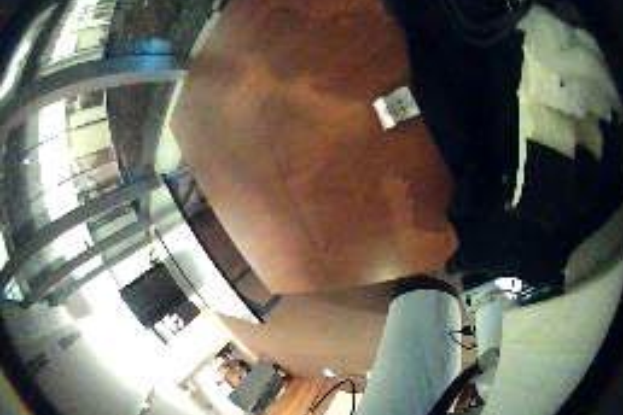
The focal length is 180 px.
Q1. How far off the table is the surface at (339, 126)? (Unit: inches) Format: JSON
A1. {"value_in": 0.0}

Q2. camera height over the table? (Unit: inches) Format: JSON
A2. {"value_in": 9.4}

